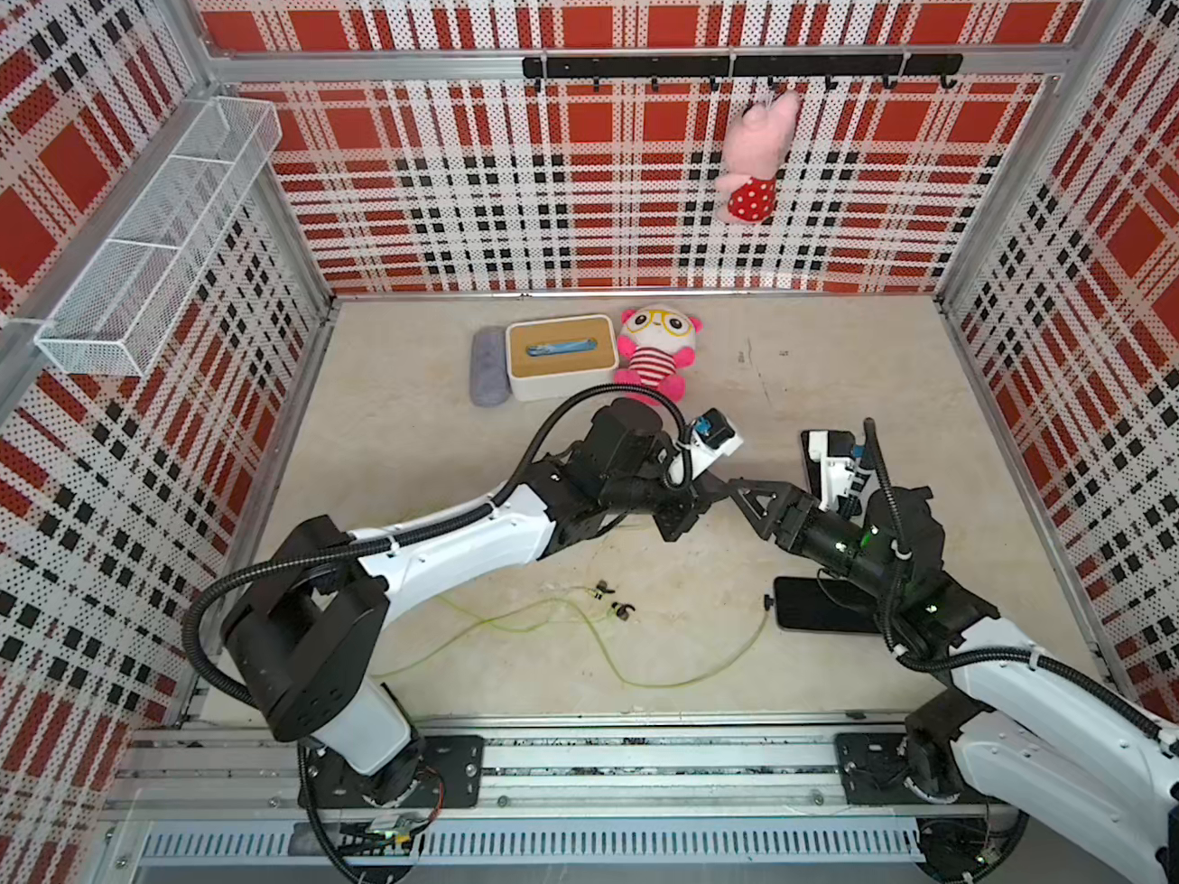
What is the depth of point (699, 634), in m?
0.855
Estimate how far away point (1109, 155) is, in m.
0.880
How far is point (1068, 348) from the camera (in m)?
0.964
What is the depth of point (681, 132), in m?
1.024
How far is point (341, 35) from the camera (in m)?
0.893
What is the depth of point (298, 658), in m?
0.439
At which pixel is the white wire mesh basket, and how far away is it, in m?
(113, 319), 0.696 m
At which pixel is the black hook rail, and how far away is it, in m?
(774, 68), 0.890 m
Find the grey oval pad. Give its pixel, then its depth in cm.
(490, 386), 107.3 cm
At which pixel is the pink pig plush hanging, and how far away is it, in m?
(747, 191), 0.994 m
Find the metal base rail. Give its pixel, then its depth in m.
(635, 795), 0.744 m
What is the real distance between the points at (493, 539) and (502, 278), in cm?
79.9
